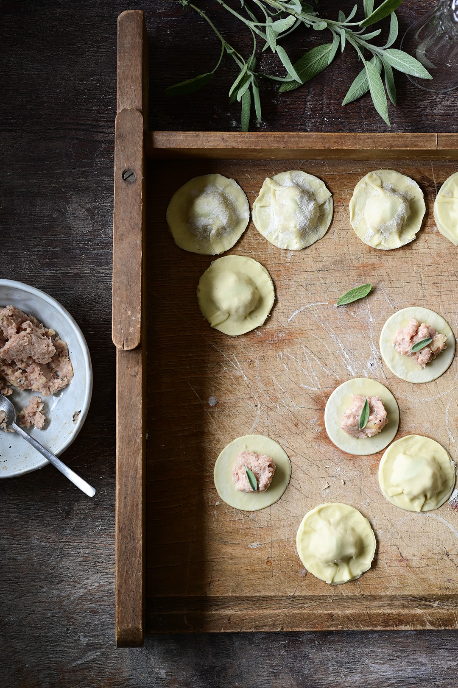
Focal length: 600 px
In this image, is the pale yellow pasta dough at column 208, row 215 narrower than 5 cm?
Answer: no
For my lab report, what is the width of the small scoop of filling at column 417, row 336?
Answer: about 3.6 cm
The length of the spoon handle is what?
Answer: about 9.5 cm
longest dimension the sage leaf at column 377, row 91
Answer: about 6.0 cm
